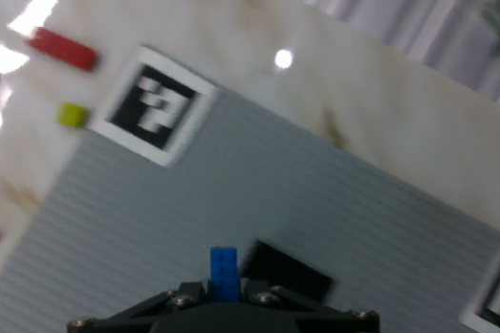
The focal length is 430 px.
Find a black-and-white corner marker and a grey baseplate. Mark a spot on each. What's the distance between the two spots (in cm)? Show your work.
Black-and-white corner marker: pixel (150, 114), depth ~ 31.2 cm
Grey baseplate: pixel (131, 220), depth ~ 30.6 cm
Gap in the image plane ~ 7.7 cm
Depth gap = 31.2 - 30.6 = 0.6 cm
Total distance = sqrt(gap in the image plane**2 + depth gap**2) = sqrt(7.7**2 + 0.6**2) = 7.7 cm
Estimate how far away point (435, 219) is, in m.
0.316
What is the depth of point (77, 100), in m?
0.310
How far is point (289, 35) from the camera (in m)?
0.323
